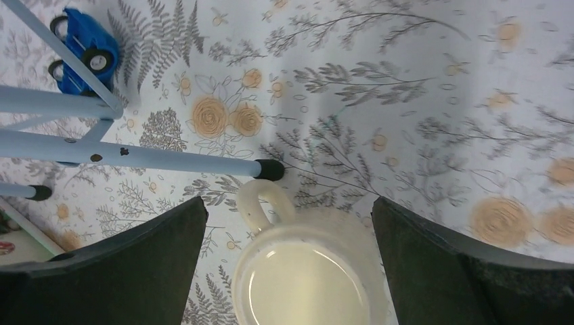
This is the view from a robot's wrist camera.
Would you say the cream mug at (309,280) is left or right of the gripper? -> right
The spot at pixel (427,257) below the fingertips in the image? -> yes
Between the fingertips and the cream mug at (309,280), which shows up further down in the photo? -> the cream mug at (309,280)
